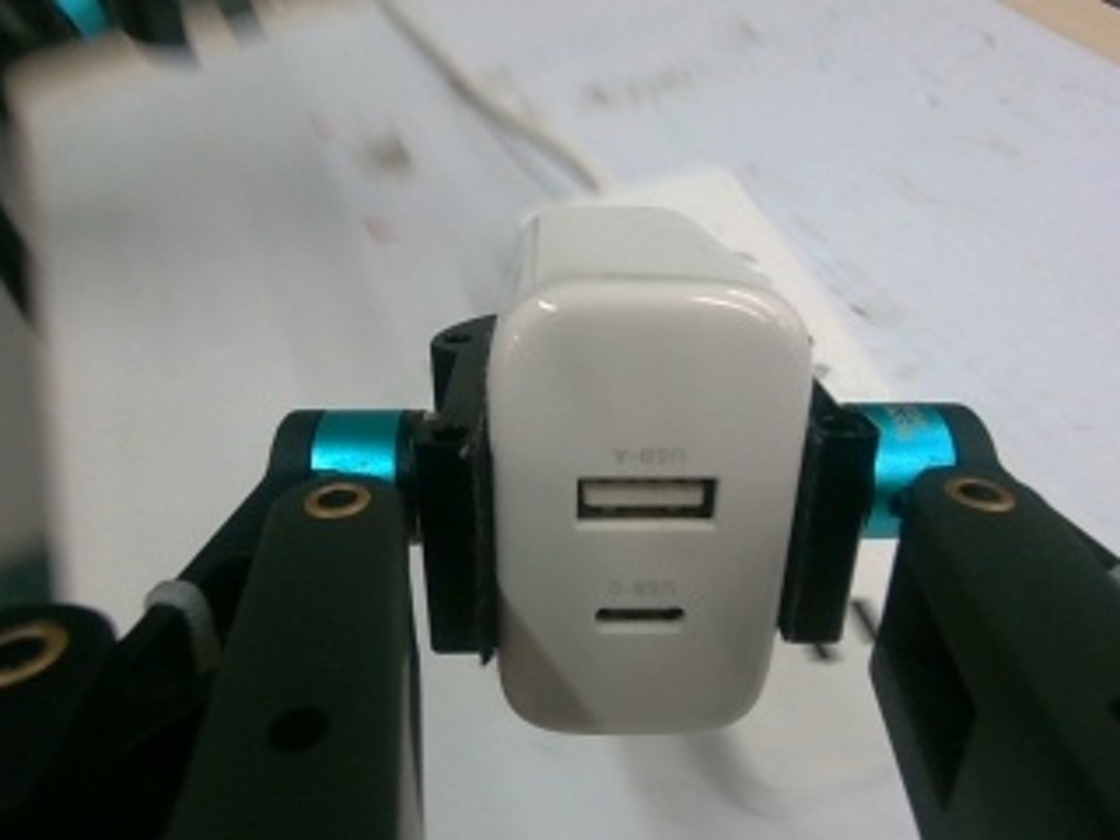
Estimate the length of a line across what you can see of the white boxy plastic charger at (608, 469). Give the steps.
Actual size ≈ 3.3 cm
Edges: (495, 469), (796, 469)
Size in the image = 796 − 495 = 301 px
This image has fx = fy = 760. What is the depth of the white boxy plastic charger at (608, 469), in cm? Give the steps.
Depth = focal length × actual size / size in the image = 760 × 3.3 / 301 = 8.3 cm
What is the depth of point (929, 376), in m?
0.264
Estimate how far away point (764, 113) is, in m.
0.367
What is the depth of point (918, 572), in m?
0.074
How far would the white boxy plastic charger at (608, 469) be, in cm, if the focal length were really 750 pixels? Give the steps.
Depth = focal length × actual size / size in the image = 750 × 3.3 / 301 = 8.2 cm
